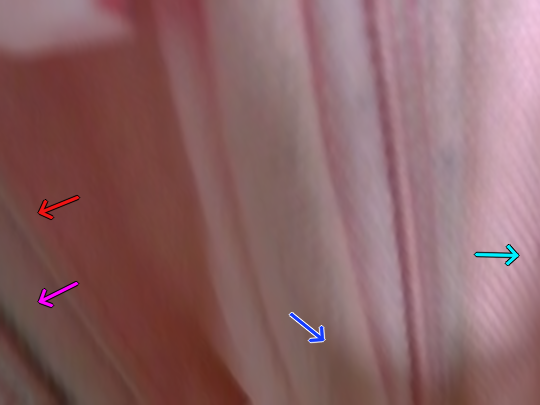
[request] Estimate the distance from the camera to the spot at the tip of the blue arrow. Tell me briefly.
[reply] Around 71 millimetres.
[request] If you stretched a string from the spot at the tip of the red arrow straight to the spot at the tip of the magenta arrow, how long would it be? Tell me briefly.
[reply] About 11 millimetres, straight-line.
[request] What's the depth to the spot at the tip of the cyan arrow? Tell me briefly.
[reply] About 81 millimetres.
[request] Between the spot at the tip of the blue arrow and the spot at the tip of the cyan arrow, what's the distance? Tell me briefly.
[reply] Estimated: 25 millimetres.
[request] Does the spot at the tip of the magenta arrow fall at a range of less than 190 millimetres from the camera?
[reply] yep
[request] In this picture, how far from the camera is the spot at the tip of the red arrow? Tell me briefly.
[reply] 88 millimetres or so.
